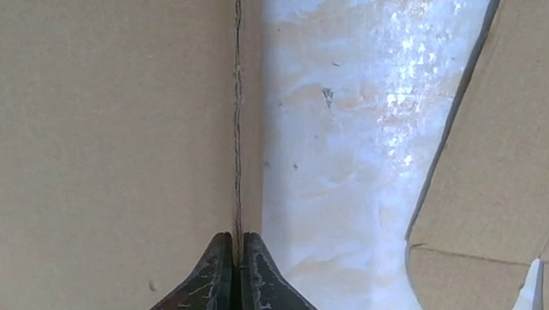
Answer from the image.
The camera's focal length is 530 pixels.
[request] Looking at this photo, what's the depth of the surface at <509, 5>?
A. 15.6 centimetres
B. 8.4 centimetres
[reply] A
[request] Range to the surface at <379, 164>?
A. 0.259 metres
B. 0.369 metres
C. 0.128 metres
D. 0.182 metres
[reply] D
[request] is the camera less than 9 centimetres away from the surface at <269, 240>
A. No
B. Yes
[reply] A
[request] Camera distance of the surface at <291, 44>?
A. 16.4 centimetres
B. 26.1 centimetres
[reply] A
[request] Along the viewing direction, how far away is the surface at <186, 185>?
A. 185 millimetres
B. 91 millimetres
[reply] A
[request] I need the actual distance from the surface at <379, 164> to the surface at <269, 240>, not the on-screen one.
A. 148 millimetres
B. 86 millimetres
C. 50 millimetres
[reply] C
